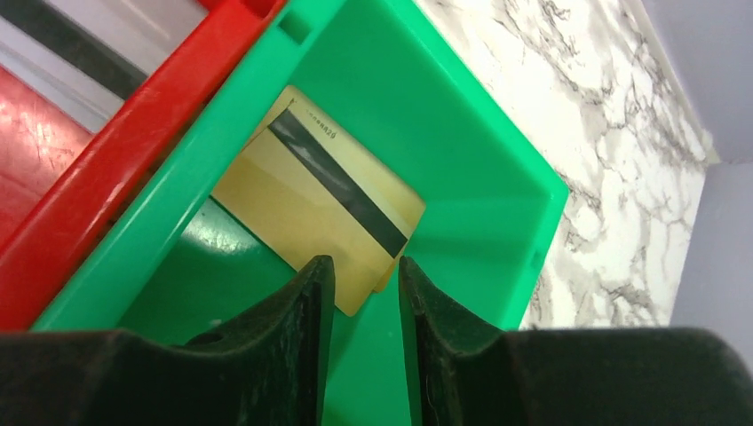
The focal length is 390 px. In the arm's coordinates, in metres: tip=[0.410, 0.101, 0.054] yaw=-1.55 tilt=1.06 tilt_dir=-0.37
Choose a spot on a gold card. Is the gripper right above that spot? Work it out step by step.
Gold card: at (306, 188)
Where the gripper would land: (330, 260)
Error right in the picture ≈ -0.012 m
Error up in the picture ≈ 0.032 m
Picture right, in the arm's axes = (cos(yaw), sin(yaw)) = (cos(-1.55), sin(-1.55)) = (0.021, -1.000)
Picture up, in the arm's axes = (-sin(yaw), cos(yaw)) = (1.000, 0.021)
Move = error right × picture right + error up × picture up = -0.012 × (0.021, -1.000) + 0.032 × (1.000, 0.021) = (0.032, 0.013) m
New position = tip + move = (0.410, 0.101) + (0.032, 0.013) = (0.442, 0.114) m
Length of the move = √(0.032² + 0.013²) = 0.035 m
Lined up (within 0.02 m)? 0.035 ≥ 0.02, so no
